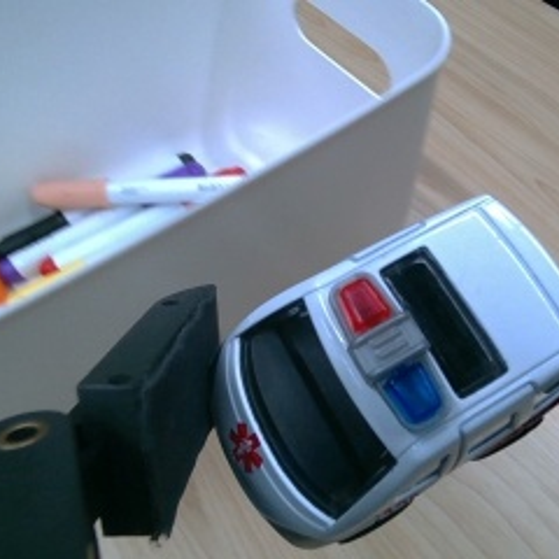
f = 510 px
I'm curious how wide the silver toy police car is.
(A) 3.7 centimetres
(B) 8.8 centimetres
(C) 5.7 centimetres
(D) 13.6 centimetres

A

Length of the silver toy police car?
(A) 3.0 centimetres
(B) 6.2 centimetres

B

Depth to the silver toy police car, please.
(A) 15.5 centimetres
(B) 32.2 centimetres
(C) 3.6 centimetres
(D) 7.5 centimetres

D

